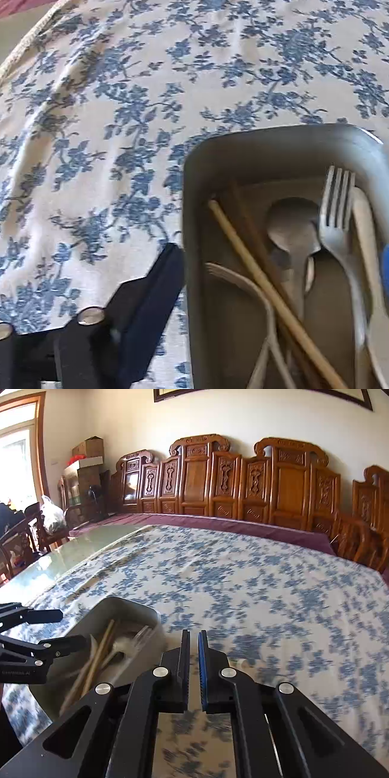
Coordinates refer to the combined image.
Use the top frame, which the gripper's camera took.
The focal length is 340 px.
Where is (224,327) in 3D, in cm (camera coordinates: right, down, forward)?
(1.4, 7.8, 19.2)

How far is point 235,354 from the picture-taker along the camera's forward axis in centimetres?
18.1

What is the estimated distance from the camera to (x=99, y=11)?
0.49 m

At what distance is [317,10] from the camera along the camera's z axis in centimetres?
40.0

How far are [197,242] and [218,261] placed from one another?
0.02 meters

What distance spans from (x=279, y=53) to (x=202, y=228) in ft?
0.75

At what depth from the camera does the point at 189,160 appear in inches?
7.86

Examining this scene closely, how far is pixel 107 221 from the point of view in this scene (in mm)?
251

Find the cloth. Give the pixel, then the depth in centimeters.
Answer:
(231, 59), 34.7 centimeters

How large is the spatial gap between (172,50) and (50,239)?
252 millimetres

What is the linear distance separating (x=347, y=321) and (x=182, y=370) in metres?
0.10

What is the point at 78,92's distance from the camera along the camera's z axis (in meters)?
0.35

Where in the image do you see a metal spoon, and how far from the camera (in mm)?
(295, 226), 214 mm

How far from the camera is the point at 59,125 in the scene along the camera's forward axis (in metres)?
0.33

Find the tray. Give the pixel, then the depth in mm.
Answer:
[197,181], 212 mm

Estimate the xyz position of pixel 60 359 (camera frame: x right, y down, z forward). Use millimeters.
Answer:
(-33, 38, 69)

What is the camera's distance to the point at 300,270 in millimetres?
194

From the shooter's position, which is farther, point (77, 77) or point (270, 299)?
point (77, 77)

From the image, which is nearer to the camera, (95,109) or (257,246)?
(257,246)

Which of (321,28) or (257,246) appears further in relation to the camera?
(321,28)
